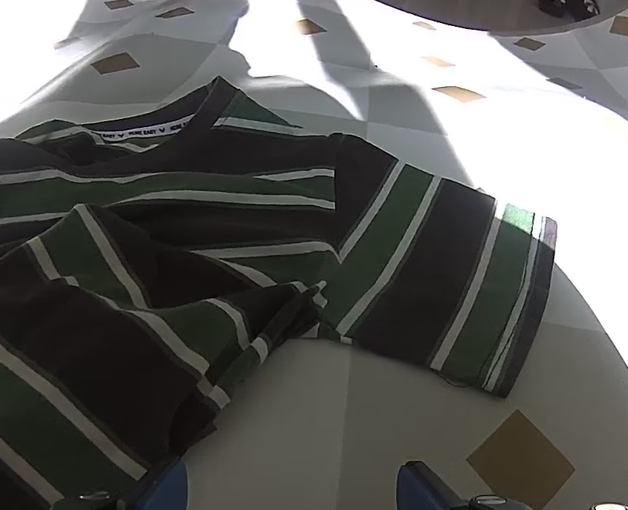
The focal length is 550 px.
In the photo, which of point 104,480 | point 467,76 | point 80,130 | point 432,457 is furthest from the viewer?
point 467,76

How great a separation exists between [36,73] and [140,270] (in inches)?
17.82

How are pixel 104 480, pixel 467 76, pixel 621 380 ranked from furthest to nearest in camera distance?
pixel 467 76
pixel 621 380
pixel 104 480

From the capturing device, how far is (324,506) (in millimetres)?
223

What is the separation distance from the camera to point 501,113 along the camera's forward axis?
504 mm

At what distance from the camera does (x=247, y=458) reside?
0.774 ft

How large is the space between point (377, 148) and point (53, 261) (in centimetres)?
25.0

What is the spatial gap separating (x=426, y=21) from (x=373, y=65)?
294mm

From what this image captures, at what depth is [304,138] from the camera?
0.411 metres

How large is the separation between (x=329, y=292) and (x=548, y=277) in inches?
5.74

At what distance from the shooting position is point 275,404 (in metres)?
0.257

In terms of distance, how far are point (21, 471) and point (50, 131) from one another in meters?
0.274

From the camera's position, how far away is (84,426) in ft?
0.675

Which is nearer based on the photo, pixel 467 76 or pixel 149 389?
pixel 149 389

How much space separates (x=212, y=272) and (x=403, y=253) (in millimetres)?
119

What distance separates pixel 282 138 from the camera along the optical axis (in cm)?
40.7

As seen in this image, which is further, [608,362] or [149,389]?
[608,362]

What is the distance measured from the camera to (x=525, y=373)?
28.1 cm

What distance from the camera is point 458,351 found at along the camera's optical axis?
0.939ft

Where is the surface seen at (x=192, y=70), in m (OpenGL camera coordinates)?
(-0.121, 0.191, -0.538)

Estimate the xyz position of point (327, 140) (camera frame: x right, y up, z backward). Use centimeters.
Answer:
(1.0, 8.6, -41.0)

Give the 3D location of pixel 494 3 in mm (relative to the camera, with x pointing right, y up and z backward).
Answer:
(712, 1022, -1972)

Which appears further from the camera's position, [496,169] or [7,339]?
[496,169]
